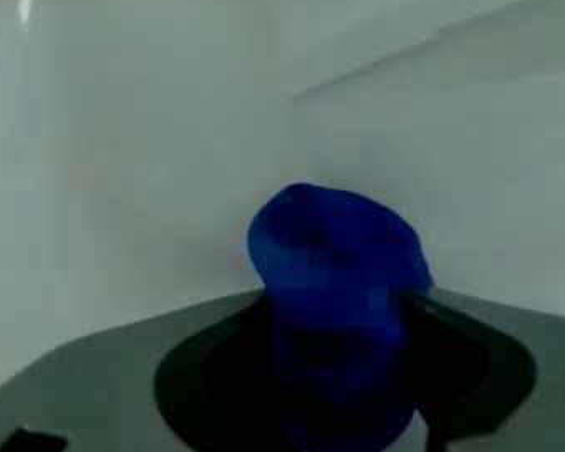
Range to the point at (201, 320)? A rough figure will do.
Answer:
The distance between the lens and the point at (201, 320) is 7 cm.
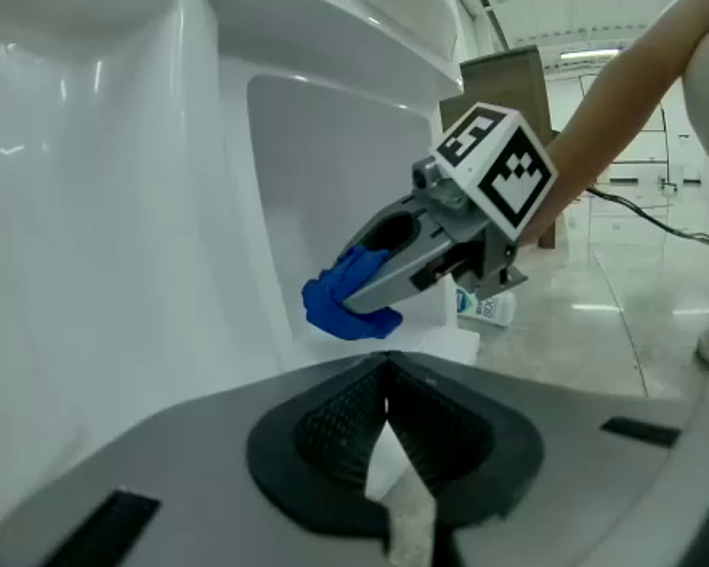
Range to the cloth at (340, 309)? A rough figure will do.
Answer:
The distance between the lens and the cloth at (340, 309) is 18 cm.
